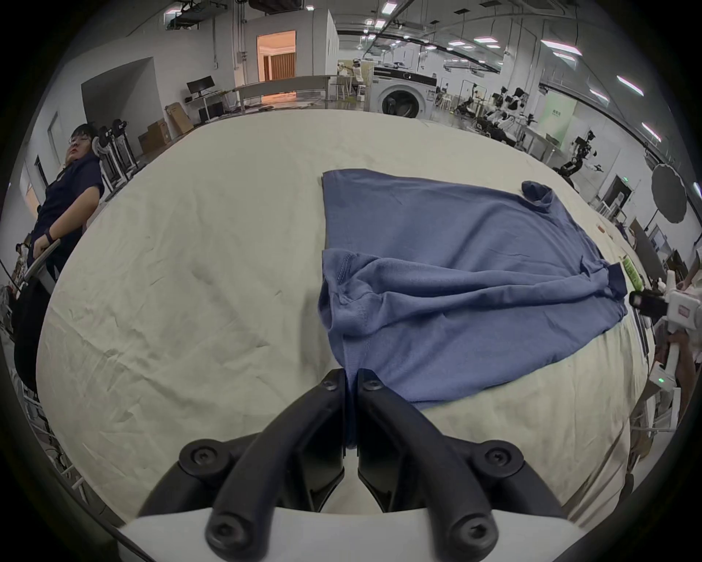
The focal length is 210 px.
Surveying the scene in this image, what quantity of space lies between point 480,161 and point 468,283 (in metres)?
0.492

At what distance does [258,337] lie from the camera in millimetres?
155

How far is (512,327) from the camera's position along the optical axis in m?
0.179

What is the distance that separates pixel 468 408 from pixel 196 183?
0.507m

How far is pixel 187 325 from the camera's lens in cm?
15.0

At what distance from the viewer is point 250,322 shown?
0.161 m

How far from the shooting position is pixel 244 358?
144 millimetres

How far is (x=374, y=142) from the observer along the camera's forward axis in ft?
1.368

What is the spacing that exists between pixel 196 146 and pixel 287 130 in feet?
1.016

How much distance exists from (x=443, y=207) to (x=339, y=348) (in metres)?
0.242

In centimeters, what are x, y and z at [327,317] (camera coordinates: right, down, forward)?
(-2.0, 3.0, 16.6)

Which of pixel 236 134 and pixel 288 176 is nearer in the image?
pixel 288 176

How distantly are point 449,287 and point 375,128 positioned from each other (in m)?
0.550

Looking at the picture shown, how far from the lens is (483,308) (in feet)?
0.619

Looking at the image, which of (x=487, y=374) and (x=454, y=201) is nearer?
(x=487, y=374)

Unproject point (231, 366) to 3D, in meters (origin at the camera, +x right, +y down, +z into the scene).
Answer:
(-0.095, 0.068, 0.139)

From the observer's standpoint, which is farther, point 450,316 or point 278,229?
point 278,229

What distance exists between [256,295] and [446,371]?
180 millimetres

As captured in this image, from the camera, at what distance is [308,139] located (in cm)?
40.7

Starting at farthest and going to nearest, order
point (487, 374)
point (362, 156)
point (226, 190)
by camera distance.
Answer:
point (362, 156) → point (226, 190) → point (487, 374)

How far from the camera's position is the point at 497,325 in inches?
7.08

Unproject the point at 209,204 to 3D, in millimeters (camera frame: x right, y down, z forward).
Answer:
(-211, -114, 248)

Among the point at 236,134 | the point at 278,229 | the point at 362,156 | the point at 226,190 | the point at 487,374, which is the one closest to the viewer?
the point at 487,374
